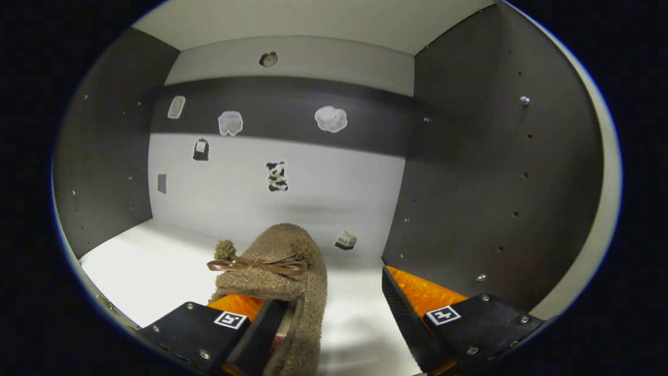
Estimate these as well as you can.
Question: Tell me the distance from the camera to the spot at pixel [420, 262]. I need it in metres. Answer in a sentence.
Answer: That's 0.229 m.

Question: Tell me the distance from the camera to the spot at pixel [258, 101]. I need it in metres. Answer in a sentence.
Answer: That's 0.275 m.

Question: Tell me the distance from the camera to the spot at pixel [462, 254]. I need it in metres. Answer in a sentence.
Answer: That's 0.154 m.

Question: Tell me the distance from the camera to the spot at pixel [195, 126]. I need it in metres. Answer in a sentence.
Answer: That's 0.269 m.

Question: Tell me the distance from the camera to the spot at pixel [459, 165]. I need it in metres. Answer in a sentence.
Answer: That's 0.183 m.

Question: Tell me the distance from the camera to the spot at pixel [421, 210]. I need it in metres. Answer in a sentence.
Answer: That's 0.259 m.

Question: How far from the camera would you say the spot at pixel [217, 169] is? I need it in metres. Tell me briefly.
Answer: Looks like 0.295 m.

